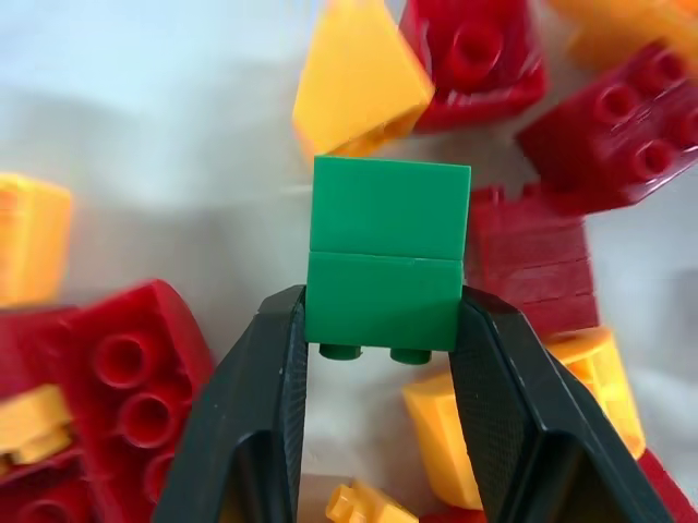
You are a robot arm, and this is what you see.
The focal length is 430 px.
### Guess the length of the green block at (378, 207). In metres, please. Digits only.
0.033

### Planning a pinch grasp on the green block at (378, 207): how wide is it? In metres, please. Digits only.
0.020

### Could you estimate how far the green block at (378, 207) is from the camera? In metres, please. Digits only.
0.090

